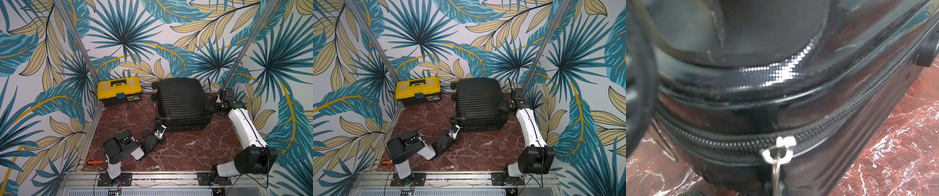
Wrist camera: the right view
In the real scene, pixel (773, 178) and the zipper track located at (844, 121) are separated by 46 mm, point to point.
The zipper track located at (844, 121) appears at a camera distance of 109 mm.
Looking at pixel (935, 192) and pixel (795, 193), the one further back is pixel (935, 192).
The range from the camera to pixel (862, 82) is 104 mm.
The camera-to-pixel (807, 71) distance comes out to 74 mm.
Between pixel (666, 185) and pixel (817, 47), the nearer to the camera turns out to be pixel (817, 47).
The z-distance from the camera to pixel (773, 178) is 90 mm.
